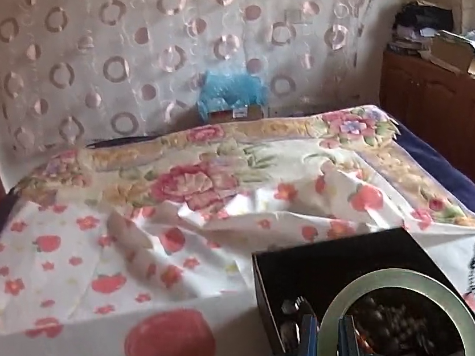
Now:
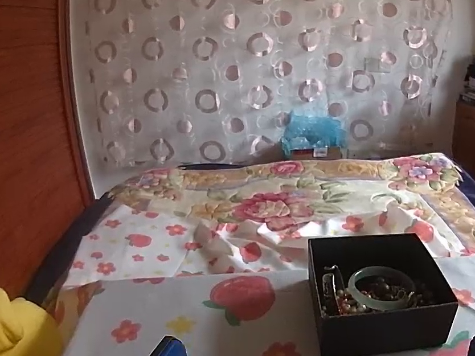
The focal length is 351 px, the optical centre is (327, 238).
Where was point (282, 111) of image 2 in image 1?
[197, 72]
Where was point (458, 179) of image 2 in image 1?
[395, 133]
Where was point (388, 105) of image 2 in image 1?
[311, 58]
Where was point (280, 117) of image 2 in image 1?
[195, 78]
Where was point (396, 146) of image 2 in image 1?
[321, 99]
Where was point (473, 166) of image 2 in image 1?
[403, 116]
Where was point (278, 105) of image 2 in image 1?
[192, 66]
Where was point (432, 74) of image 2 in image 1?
[358, 23]
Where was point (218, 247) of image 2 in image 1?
[135, 239]
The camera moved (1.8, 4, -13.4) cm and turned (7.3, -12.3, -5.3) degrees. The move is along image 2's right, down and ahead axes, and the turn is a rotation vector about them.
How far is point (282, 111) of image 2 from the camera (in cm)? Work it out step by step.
Same point in image 1: (197, 72)
Lens distortion: too large to triangulate
Depth ≈ 202.7 cm
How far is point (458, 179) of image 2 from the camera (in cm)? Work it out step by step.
Same point in image 1: (395, 133)
Lens distortion: too large to triangulate
Depth ≈ 136.7 cm
